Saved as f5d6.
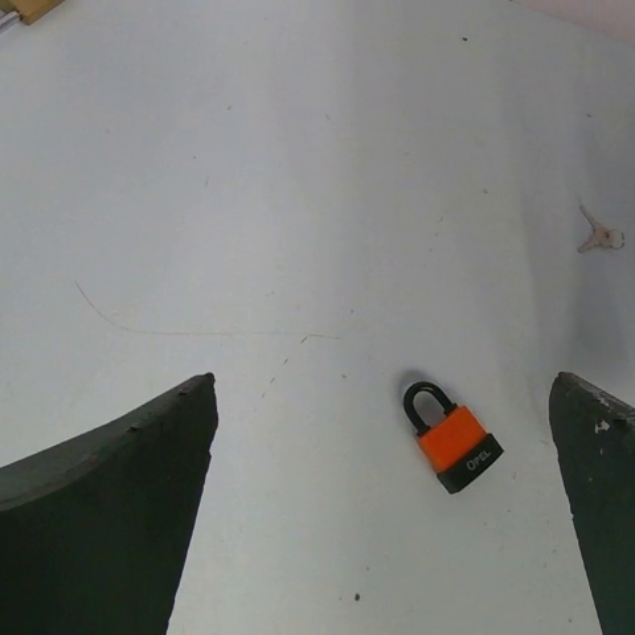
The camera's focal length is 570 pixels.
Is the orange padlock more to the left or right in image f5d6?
right

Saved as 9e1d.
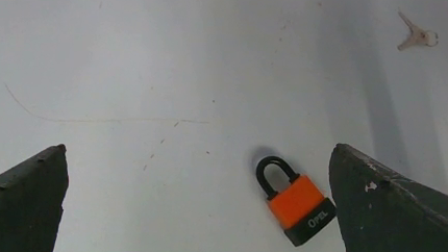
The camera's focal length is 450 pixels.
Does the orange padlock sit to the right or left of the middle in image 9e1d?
right

